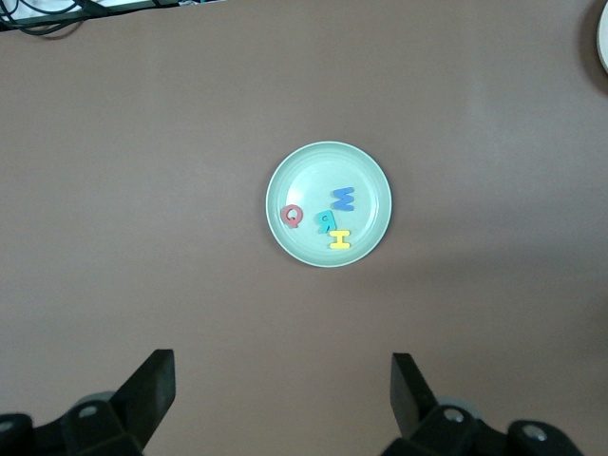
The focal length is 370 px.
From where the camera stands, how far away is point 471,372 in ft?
2.051

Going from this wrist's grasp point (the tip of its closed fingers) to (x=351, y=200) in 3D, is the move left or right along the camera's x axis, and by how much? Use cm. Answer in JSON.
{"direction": "right", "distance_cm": 8.4}

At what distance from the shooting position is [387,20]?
586 mm

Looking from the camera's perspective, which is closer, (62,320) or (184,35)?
(184,35)

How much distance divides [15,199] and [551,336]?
94.1 cm

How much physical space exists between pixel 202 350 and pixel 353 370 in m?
0.263

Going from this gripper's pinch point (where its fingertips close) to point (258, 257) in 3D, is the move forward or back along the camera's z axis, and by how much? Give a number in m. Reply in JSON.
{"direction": "forward", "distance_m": 0.456}

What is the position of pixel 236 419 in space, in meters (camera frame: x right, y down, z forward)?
(-0.125, 0.329, 0.643)

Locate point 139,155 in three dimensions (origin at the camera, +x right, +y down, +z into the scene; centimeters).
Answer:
(-28.1, -12.8, 61.3)

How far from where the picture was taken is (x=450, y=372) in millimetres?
626

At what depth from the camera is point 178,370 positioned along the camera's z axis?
63.9 centimetres

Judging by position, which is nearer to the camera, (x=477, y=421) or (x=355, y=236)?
(x=477, y=421)

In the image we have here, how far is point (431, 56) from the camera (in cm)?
58.7

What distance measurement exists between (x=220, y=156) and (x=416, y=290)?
1.297 ft

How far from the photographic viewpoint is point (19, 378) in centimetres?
64.8

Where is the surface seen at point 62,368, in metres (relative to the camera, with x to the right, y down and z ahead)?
(-0.433, 0.241, 0.645)

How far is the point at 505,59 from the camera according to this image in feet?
1.918

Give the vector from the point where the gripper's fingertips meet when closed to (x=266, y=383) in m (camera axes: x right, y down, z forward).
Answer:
(-0.060, 0.200, 0.472)

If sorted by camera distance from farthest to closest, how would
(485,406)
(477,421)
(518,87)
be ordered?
(485,406) > (518,87) > (477,421)

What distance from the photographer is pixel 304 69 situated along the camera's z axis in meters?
0.595

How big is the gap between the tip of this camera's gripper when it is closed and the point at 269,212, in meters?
0.438

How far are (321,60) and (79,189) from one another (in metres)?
0.459

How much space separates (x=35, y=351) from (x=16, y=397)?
0.091m

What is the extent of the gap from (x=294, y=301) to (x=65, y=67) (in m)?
0.547

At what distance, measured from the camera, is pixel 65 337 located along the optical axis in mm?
640

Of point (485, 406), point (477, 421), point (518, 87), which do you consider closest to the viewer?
point (477, 421)
